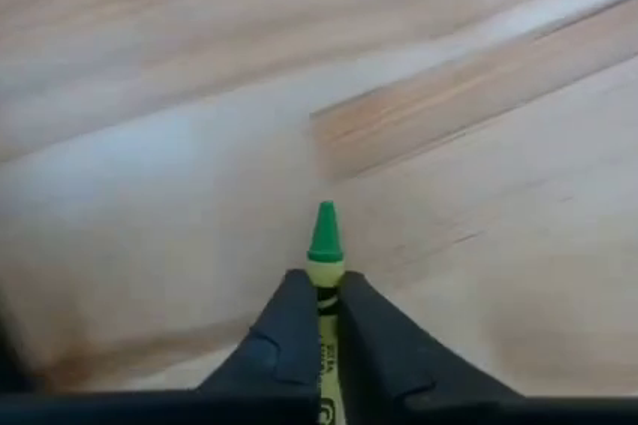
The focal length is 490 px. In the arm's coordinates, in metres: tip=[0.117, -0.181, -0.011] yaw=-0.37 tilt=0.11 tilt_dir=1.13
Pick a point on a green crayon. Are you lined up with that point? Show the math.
Green crayon: at (326, 245)
Where the gripper would land: (333, 297)
Gap right in the picture ≈ -0.002 m
Gap up in the picture ≈ 0.014 m
Picture right, in the arm's axes = (cos(yaw), sin(yaw)) = (cos(-0.37), sin(-0.37)) = (0.932, -0.362)
Picture up, in the arm's axes = (-sin(yaw), cos(yaw)) = (0.362, 0.932)
Move = gap right · picture right + gap up · picture up = -0.002 · (0.932, -0.362) + 0.014 · (0.362, 0.932) = (0.003, 0.014) m
Goal = tip + move = (0.117, -0.181) + (0.003, 0.014) = (0.120, -0.167) m
Length of the move = √(0.003² + 0.014²) = 0.014 m
Lined up (within 0.02 m)? 0.014 < 0.02, so yes
